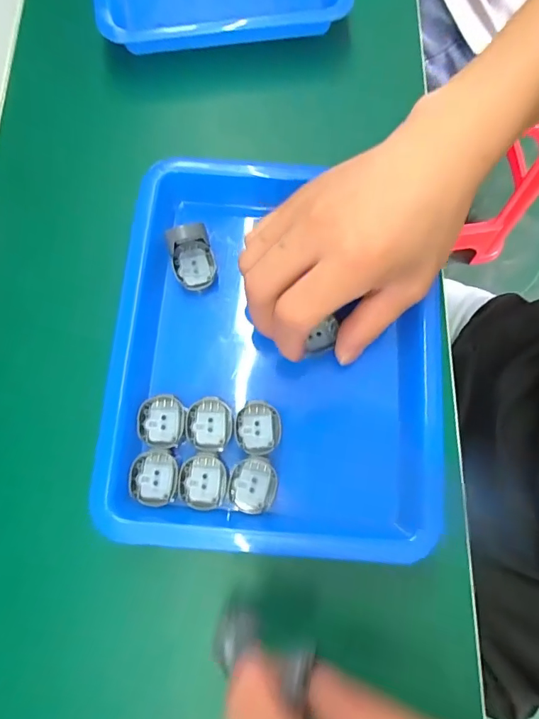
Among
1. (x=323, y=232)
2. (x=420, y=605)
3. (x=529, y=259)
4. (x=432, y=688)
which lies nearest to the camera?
(x=323, y=232)

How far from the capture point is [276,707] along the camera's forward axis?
0.136m

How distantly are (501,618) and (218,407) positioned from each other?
264 mm

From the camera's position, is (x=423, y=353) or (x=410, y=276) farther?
(x=423, y=353)

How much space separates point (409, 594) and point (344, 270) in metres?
0.184

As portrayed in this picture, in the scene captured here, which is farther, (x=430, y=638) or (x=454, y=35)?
(x=454, y=35)

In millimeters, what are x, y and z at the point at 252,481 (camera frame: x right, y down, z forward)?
(-9, 65, 239)

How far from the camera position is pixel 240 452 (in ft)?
0.794

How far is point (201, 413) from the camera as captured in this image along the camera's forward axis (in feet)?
0.816

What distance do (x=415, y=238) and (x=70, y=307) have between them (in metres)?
0.322

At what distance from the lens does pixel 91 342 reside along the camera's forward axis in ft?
1.358

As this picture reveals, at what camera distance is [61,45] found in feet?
1.267

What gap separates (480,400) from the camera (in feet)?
1.156

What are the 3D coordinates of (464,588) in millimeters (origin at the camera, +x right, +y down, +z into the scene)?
(107, 125, 245)

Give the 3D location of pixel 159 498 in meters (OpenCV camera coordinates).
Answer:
(-0.058, 0.073, 0.235)

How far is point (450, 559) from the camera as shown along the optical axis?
25.4 cm

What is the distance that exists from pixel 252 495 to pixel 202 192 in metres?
0.178

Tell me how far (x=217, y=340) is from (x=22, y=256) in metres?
0.230

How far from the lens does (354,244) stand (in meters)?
0.193

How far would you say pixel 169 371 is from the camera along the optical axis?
260 mm

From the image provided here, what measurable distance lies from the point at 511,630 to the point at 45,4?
2.017 feet

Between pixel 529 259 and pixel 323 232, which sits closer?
pixel 323 232

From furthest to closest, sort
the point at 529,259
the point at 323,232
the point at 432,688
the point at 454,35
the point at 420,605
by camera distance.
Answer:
1. the point at 529,259
2. the point at 454,35
3. the point at 420,605
4. the point at 432,688
5. the point at 323,232
